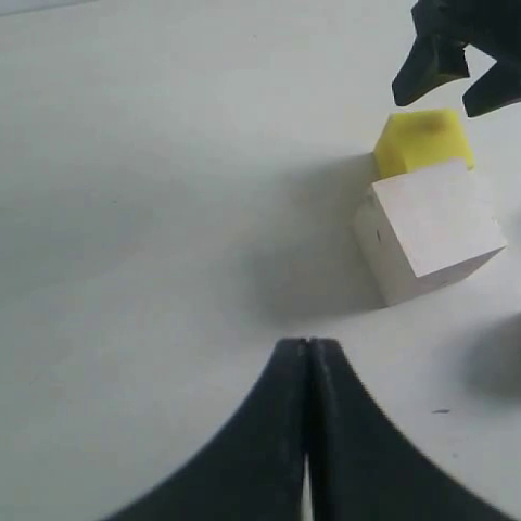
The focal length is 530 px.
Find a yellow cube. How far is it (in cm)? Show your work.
Pixel: (419, 140)
Edge pixels: (375, 147), (466, 137)
Size in the image = sqrt((466 - 375)**2 + (147 - 137)**2) = 92 px
Real size ~ 8.0 cm
Distance from the camera = focal length * real size / size in the image = 530 * 8.0 / 92 = 46.1 cm
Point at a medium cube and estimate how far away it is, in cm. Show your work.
Pixel: (426, 225)
Edge pixels: (363, 251), (490, 204)
Size in the image = sqrt((490 - 363)**2 + (251 - 204)**2) = 135 px
Real size ~ 11.0 cm
Distance from the camera = focal length * real size / size in the image = 530 * 11.0 / 135 = 43.2 cm
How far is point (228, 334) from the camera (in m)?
0.426
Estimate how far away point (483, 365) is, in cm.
44.3
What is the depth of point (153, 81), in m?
0.516
